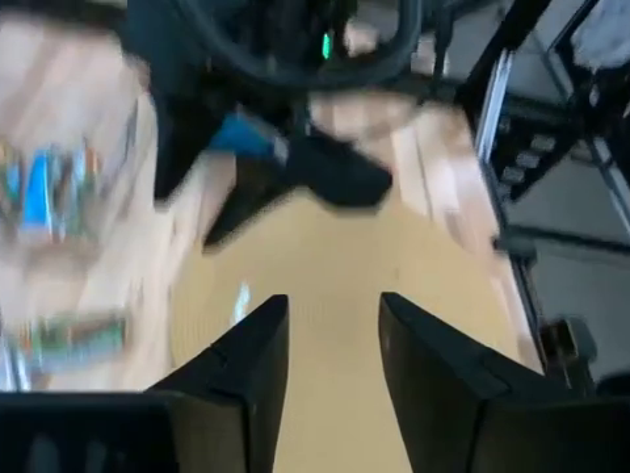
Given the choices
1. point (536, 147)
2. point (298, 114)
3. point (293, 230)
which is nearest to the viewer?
point (298, 114)

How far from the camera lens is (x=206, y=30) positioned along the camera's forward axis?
0.528 ft

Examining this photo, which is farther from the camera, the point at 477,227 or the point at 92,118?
the point at 477,227

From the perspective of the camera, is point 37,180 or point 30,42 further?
point 30,42

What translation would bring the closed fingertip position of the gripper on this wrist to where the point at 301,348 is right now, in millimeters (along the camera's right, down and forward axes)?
(-20, 91, 311)

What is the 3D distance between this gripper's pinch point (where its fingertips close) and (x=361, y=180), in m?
0.112

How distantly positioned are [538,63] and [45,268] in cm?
317.3

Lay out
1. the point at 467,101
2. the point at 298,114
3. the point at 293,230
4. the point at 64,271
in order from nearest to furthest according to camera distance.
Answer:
the point at 298,114, the point at 64,271, the point at 293,230, the point at 467,101

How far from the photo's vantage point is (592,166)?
7.697ft

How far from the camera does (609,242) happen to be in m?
2.016

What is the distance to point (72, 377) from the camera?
35.3 cm

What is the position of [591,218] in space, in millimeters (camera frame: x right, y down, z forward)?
(1325, -85, 2082)

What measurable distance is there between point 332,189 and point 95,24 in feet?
1.975

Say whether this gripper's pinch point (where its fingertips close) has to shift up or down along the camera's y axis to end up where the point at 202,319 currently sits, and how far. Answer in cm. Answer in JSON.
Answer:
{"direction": "down", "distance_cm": 6.1}

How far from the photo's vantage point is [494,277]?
0.541 meters

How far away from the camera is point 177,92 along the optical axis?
243 millimetres

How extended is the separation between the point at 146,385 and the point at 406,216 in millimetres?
366

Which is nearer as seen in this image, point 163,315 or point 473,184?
point 163,315

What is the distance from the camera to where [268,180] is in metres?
0.214

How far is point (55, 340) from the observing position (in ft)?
1.188

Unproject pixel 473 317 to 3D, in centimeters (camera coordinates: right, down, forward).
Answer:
(18.2, 9.3, 49.6)

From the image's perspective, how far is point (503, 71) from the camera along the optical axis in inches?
26.01

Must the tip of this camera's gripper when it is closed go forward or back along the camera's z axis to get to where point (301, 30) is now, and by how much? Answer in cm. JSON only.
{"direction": "forward", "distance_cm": 9.3}

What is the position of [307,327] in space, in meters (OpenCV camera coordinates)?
(-0.008, 0.094, 0.436)

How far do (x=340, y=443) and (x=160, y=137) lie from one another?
0.299 m

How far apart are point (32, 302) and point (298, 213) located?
11.47 inches

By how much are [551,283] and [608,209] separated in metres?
0.694
